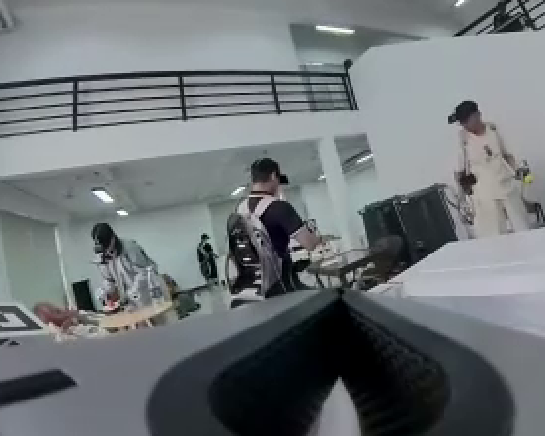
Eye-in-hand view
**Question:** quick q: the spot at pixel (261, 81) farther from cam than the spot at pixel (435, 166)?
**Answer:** yes

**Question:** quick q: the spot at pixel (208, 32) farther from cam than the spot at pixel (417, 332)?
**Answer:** yes

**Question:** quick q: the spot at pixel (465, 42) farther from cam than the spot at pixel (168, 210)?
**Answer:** no

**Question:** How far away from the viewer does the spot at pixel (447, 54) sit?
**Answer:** approx. 3.05 m

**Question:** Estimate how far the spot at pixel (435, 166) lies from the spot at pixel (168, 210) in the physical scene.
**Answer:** approx. 5.41 m

